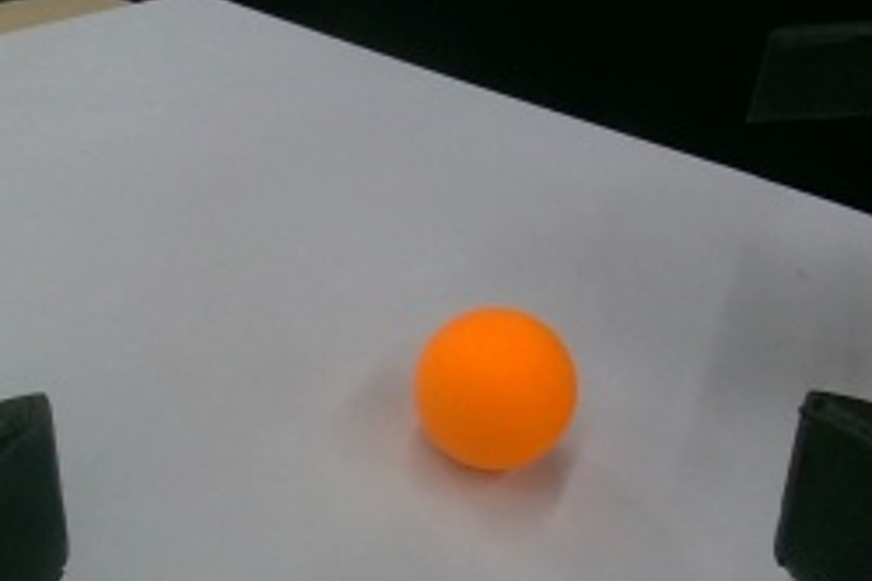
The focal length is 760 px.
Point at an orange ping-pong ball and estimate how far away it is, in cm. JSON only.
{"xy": [495, 372], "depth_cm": 17.5}
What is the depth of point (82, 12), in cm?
48.8
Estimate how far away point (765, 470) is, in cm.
21.2
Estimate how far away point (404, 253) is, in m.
0.275
